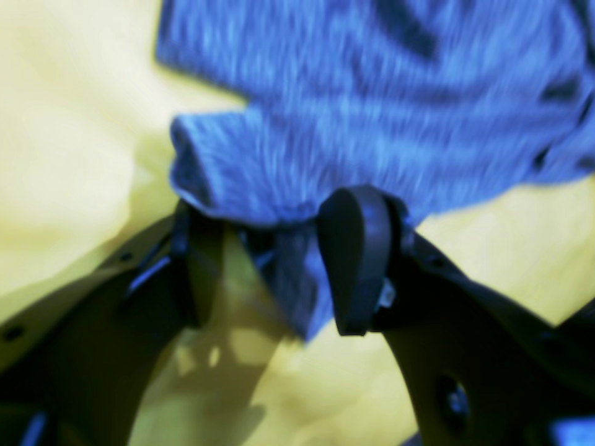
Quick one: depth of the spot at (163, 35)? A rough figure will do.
The distance from the camera to the spot at (163, 35) is 4in.
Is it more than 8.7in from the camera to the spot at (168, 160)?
No
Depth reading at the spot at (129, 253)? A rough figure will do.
The z-distance from the camera to the spot at (129, 253) is 3in.
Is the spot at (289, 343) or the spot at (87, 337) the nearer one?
The spot at (289, 343) and the spot at (87, 337) differ in depth, and the closer of them is the spot at (87, 337).
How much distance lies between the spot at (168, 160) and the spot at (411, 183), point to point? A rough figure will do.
The 3D distance between the spot at (168, 160) and the spot at (411, 183) comes to 5in.
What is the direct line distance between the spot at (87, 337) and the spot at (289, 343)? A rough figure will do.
The straight-line distance between the spot at (87, 337) and the spot at (289, 343) is 4in.
